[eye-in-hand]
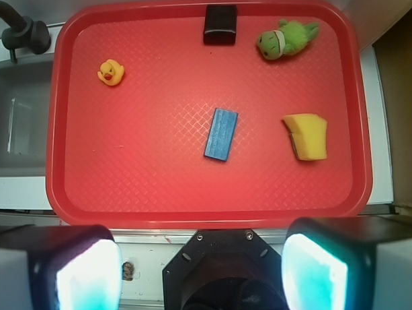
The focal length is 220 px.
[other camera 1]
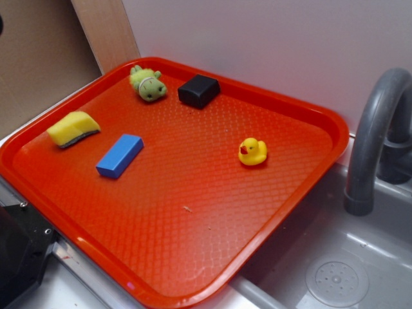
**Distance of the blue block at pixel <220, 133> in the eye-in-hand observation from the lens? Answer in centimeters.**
Roughly 28.0 cm.

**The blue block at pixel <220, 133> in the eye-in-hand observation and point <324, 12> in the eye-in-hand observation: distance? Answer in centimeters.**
22.8 cm or so.

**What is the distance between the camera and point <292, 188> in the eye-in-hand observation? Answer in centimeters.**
Close to 28.6 cm.

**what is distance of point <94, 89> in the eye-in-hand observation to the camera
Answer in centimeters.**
Depth: 30.4 cm.

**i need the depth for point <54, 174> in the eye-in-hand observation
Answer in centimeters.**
Close to 28.0 cm.

